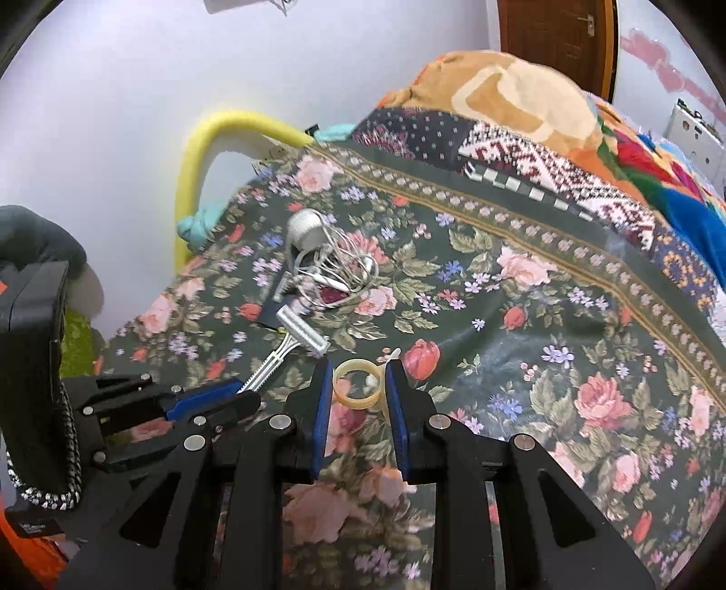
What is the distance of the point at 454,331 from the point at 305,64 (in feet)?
3.50

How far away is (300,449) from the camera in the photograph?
0.07 meters

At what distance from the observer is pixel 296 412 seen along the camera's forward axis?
0.278ft

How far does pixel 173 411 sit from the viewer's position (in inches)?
4.89

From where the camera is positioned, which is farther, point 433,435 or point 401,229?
point 401,229

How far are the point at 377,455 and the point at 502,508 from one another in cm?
13.2

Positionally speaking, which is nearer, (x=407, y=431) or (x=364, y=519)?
(x=407, y=431)

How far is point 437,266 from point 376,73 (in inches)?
49.25

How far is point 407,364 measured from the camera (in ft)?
0.59

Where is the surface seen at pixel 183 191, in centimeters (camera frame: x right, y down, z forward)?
(-51.5, -32.6, 68.2)

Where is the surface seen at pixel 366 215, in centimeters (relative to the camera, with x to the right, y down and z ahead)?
(1.3, -9.0, 29.1)

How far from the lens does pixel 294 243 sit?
0.811 feet

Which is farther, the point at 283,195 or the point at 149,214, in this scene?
the point at 149,214

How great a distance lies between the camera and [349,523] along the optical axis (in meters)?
0.14

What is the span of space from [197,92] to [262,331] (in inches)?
31.92

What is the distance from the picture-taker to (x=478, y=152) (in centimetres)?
27.7

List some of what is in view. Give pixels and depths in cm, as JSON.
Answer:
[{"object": "small yellowish tape roll", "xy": [357, 380], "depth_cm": 17.7}]

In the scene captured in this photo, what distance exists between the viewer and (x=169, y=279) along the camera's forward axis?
816mm
